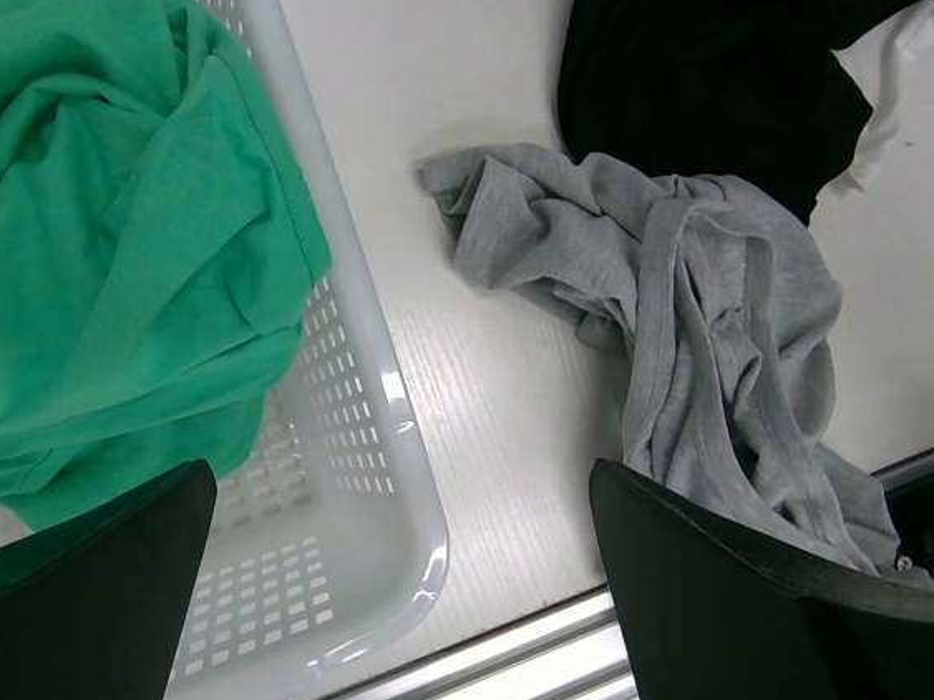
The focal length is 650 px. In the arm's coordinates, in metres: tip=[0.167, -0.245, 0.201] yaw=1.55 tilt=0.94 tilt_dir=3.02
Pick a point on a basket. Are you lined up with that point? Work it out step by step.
Basket: pixel (387, 491)
Where the gripper would land if it went straight down: (365, 455)
Error right in the picture ≈ 0.007 m
Error up in the picture ≈ -0.014 m
Picture right, in the arm's axes = (cos(yaw), sin(yaw)) = (cos(1.55), sin(1.55)) = (0.021, 1.000)
Picture up, in the arm's axes = (-sin(yaw), cos(yaw)) = (-1.000, 0.021)
Move = error right * picture right + error up * picture up = 0.007 * (0.021, 1.000) + (-0.014) * (-1.000, 0.021) = (0.014, 0.007) m
Goal = tip + move = (0.167, -0.245) + (0.014, 0.007) = (0.181, -0.238) m
Length of the move = sqrt(0.014^2 + 0.007^2) = 0.016 m
Lined up (within 0.02 m)? 0.016 < 0.02, so yes
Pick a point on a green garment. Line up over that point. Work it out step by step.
Green garment: pixel (55, 241)
Where the gripper would land if it went straight down: (365, 455)
Error right in the picture ≈ -0.111 m
Error up in the picture ≈ 0.076 m
Picture right, in the arm's axes = (cos(yaw), sin(yaw)) = (cos(1.55), sin(1.55)) = (0.021, 1.000)
Picture up, in the arm's axes = (-sin(yaw), cos(yaw)) = (-1.000, 0.021)
Move = error right * picture right + error up * picture up = -0.111 * (0.021, 1.000) + 0.076 * (-1.000, 0.021) = (-0.078, -0.109) m
Goal = tip + move = (0.167, -0.245) + (-0.078, -0.109) = (0.089, -0.354) m
Length of the move = sqrt((-0.078)^2 + (-0.109)^2) = 0.134 m
Lined up before the move (within 0.02 m)? 0.134 >= 0.02, so no
